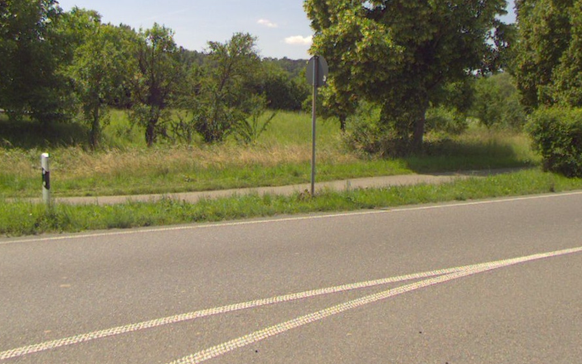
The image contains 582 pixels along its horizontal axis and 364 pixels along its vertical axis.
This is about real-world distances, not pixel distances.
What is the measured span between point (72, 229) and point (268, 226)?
2666mm

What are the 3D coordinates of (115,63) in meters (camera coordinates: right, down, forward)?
(-6.67, -4.30, 23.56)

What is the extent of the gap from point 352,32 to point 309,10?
4.05 m

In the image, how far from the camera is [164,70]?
24.5 metres

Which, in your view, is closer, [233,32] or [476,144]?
[476,144]

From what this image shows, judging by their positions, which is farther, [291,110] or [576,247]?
[291,110]

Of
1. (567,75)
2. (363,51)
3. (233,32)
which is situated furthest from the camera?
(567,75)

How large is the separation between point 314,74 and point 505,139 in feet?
58.8

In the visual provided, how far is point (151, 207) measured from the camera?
32.6 feet

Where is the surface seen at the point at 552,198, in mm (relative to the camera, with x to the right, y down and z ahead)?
(4943, 260, 13344)

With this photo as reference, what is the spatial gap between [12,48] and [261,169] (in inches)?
557

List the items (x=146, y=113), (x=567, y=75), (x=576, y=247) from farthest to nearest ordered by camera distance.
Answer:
(x=567, y=75), (x=146, y=113), (x=576, y=247)

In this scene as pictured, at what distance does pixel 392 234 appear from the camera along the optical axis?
873cm

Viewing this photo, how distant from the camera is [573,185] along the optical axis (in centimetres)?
1616

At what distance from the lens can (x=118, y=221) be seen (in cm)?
902

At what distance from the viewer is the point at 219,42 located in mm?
27824

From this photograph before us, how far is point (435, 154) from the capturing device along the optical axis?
2242 centimetres

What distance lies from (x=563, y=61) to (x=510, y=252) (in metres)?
30.9

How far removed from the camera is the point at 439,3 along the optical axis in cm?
2201

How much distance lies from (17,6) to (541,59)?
101ft

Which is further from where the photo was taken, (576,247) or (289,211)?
(289,211)

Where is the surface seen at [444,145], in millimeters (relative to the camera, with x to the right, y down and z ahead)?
(5444, -1334, 24377)

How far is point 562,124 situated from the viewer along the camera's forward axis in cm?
1908
